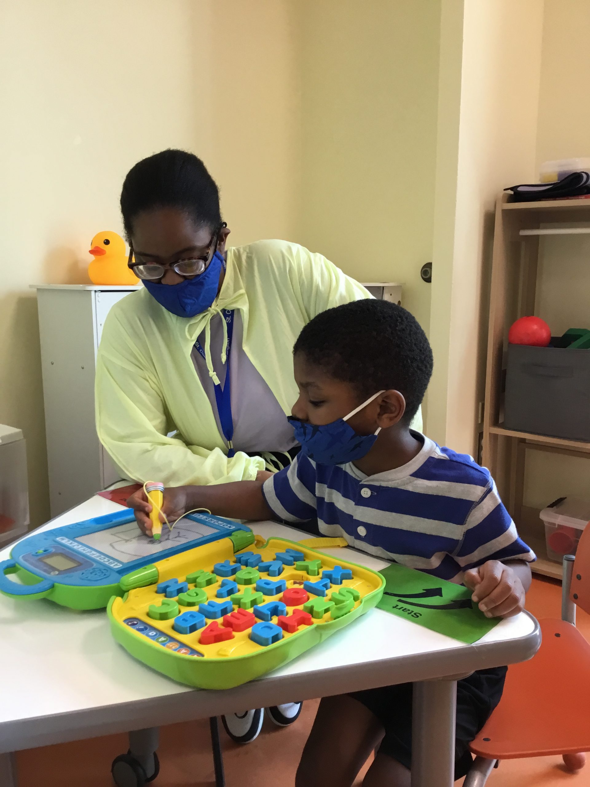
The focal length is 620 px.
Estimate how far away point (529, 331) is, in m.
2.303
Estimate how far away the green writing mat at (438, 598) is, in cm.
79.6
